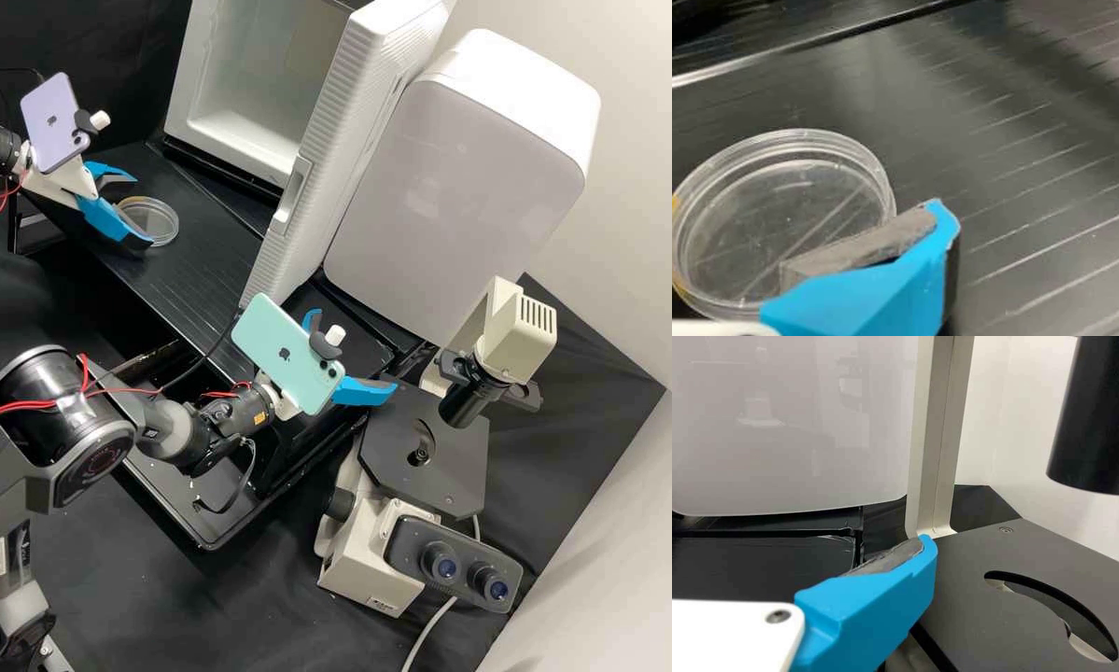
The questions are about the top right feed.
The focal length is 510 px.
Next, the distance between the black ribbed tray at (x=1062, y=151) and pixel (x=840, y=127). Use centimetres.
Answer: 10.8 cm
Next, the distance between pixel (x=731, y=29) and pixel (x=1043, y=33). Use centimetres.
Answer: 19.9 cm
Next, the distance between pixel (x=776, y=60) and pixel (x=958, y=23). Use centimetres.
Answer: 11.5 cm
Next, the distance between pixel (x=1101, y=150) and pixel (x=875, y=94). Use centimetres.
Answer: 11.8 cm
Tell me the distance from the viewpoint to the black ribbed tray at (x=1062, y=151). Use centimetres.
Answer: 23.1 cm
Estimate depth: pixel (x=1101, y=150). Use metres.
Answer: 0.229 m
